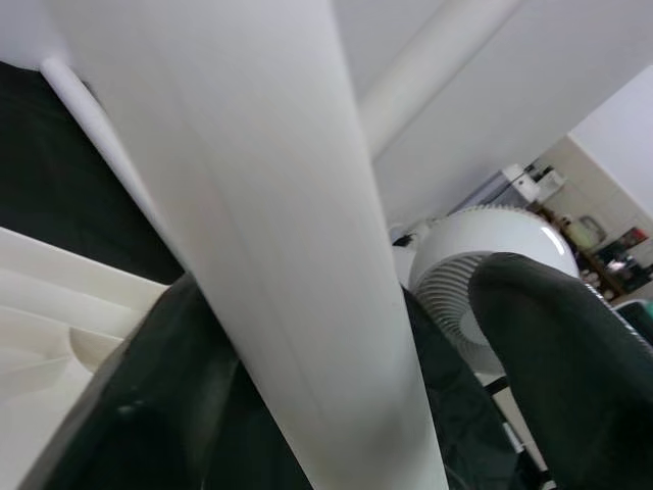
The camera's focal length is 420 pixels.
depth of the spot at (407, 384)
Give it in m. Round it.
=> 0.08
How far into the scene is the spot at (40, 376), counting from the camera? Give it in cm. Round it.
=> 24
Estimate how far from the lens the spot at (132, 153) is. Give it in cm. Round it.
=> 6
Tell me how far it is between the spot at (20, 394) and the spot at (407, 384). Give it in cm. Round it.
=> 25
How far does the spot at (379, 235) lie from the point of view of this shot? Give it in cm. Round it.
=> 6
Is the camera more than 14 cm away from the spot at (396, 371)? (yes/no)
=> no
